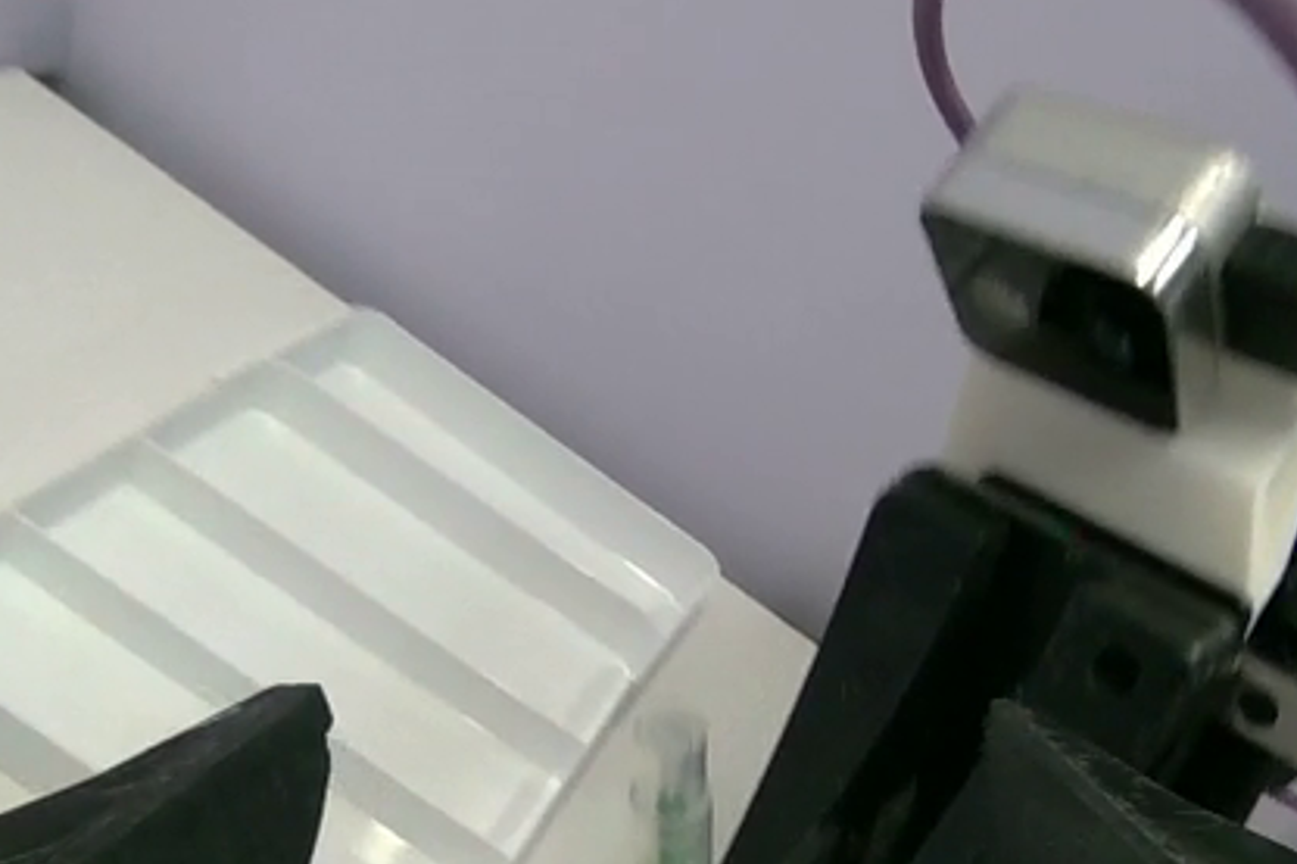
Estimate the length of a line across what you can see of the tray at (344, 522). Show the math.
Real span ≈ 27.1 cm
Opposite edges: (86, 468), (558, 799)
Span in pixels = sqrt((558 - 86)^2 + (799 - 468)^2) = 576 px
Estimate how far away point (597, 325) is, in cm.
78.5
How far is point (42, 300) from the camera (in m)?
0.660
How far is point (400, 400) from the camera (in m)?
0.741
